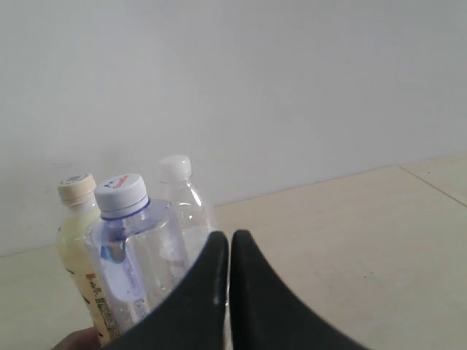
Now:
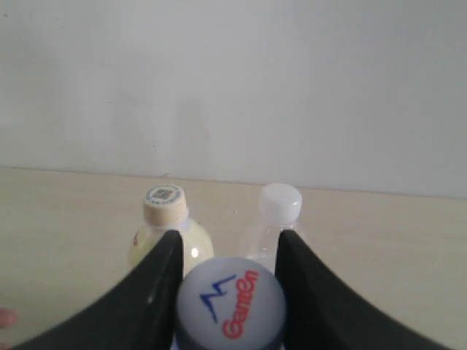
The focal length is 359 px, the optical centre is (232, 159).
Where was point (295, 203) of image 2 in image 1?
[183, 162]
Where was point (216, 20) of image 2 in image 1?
[111, 78]
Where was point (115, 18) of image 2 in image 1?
[23, 97]
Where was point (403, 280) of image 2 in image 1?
[321, 238]
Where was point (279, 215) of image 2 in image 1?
[172, 172]
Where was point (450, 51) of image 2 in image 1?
[298, 58]
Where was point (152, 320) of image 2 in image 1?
on the gripper
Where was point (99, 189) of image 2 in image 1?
[40, 260]
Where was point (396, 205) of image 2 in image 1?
[308, 191]
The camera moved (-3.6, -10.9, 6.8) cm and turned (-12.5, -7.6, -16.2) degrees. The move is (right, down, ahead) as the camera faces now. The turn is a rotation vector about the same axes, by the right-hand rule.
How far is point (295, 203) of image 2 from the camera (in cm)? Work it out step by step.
Match in image 1: (183, 162)
Lens distortion: small
Without the rotation = (183, 162) rotated by (12.5, 7.6, 16.2) degrees = (242, 76)
Disparity in y = 76 - 203 = -127 px
Pixels from centre = 76 - 159 = -83 px
Depth = (focal length × move down - pixels from centre × move ahead) / disparity = (359 × (-10.9) - (-83) × 6.8) / (-127) = (-3913.1 - (-564.4)) / (-127) = -3348.7 / (-127) = 26.4 cm
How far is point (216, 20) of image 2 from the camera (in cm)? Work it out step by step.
Match in image 1: (111, 78)
Lens distortion: small
Without the rotation = (111, 78) rotated by (12.5, 7.6, 16.2) degrees = (193, -32)
Disparity in y = -32 - 20 = -52 px
Pixels from centre = -32 - 159 = -191 px
Depth = (focal length × move down - pixels from centre × move ahead) / disparity = (359 × (-10.9) - (-191) × 6.8) / (-52) = (-3913.1 - (-1298.8)) / (-52) = -2614.3 / (-52) = 50.3 cm
